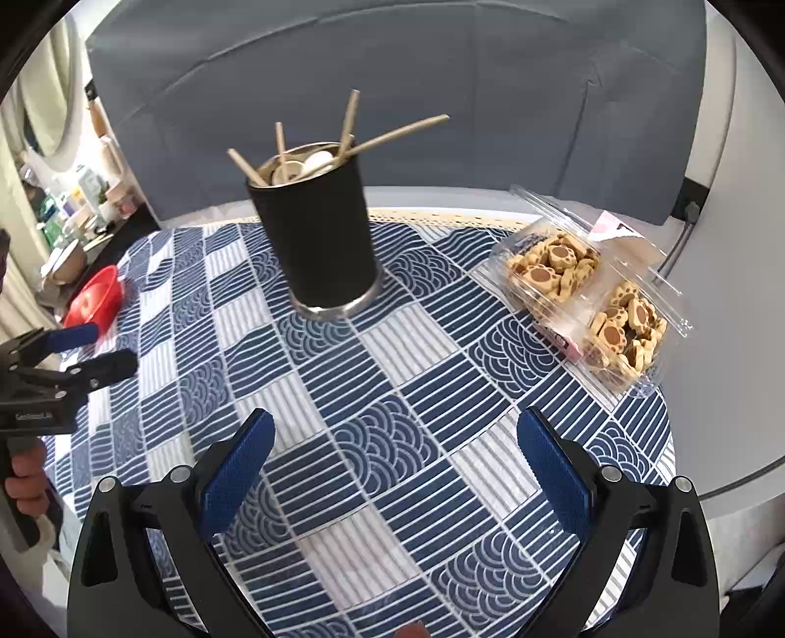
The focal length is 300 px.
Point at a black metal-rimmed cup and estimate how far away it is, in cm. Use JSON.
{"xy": [314, 220], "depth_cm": 23.5}
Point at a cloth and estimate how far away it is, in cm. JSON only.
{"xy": [396, 492], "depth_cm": 21.4}
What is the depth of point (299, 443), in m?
0.245
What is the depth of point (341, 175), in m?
0.221
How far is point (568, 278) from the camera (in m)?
0.266
